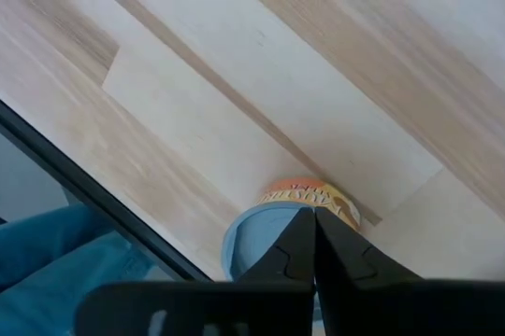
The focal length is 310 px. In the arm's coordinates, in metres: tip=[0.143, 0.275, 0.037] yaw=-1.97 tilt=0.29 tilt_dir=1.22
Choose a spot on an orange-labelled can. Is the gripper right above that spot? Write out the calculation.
Orange-labelled can: at (306, 198)
Going straight down, the gripper lands at: (333, 168)
Offset right in the image ≈ -0.008 m
Offset up in the image ≈ -0.006 m
Image right, in the arm's axes = (cos(yaw), sin(yaw)) = (cos(-1.97), sin(-1.97)) = (-0.389, -0.921)
Image up, in the arm's axes = (-sin(yaw), cos(yaw)) = (0.921, -0.389)
Move = offset right * image right + offset up * image up = -0.008 * (-0.389, -0.921) + (-0.006) * (0.921, -0.389) = (-0.002, 0.010) m
New position = tip + move = (0.143, 0.275) + (-0.002, 0.010) = (0.141, 0.285) m
Length of the move = sqrt((-0.002)^2 + 0.010^2) = 0.010 m
Lined up (within 0.02 m)? 0.010 < 0.02, so yes
